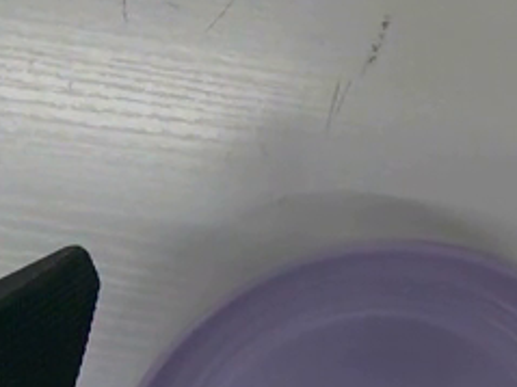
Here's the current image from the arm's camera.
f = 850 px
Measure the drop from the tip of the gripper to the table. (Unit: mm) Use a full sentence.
The tool tip's height over the table is 160mm.
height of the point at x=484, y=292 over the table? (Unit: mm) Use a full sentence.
Measured up from the table, the point at x=484, y=292 is at 16mm.
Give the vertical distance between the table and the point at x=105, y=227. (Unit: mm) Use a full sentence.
Measured up from the table, the point at x=105, y=227 is at 0mm.
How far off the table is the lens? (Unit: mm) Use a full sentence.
The lens's height over the table is 309mm.
